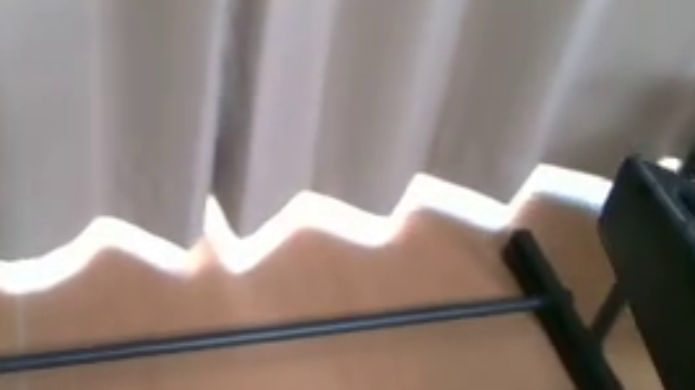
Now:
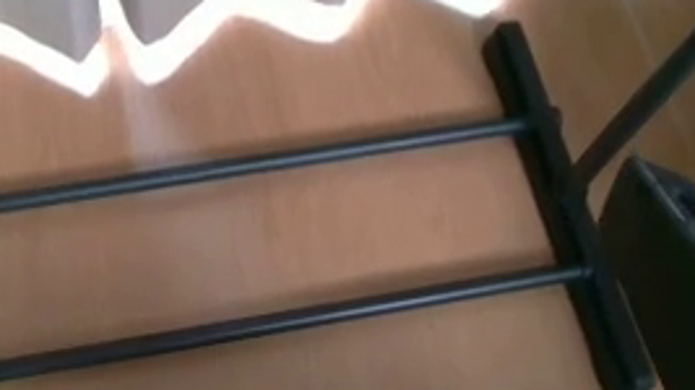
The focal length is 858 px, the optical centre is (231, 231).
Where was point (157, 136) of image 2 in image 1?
[246, 310]
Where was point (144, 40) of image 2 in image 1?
[239, 234]
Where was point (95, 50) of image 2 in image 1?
[197, 245]
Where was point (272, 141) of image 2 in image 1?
[340, 315]
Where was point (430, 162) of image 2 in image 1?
[470, 332]
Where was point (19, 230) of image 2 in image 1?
[137, 374]
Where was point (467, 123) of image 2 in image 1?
[496, 300]
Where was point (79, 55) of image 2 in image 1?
[188, 244]
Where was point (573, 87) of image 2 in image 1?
[576, 281]
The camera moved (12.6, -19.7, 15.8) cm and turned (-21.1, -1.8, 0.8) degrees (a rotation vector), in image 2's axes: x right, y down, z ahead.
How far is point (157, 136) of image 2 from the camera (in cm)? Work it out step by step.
In image 1: (246, 310)
Lens distortion: small
With the camera's turn undone = (246, 310) rotated by (21.1, 1.8, -0.8) degrees = (273, -13)
Parallax in y = -13 − 136 = -149 px
Pixels from centre = -13 − 231 = -244 px
Depth = (focal length × move down − pixels from centre × move ahead) / parallax = (858 × (-19.7) − (-244) × 15.8) / (-149) = (-16902.6 − (-3855.2)) / (-149) = -13047.4 / (-149) = 87.6 cm
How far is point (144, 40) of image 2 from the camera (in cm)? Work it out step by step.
In image 1: (239, 234)
Lens distortion: small
With the camera's turn undone = (239, 234) rotated by (21.1, 1.8, -0.8) degrees = (266, -97)
Parallax in y = -97 − 40 = -137 px
Pixels from centre = -97 − 231 = -328 px
Depth = (focal length × move down − pixels from centre × move ahead) / parallax = (858 × (-19.7) − (-328) × 15.8) / (-137) = (-16902.6 − (-5182.4)) / (-137) = -11720.2 / (-137) = 85.5 cm
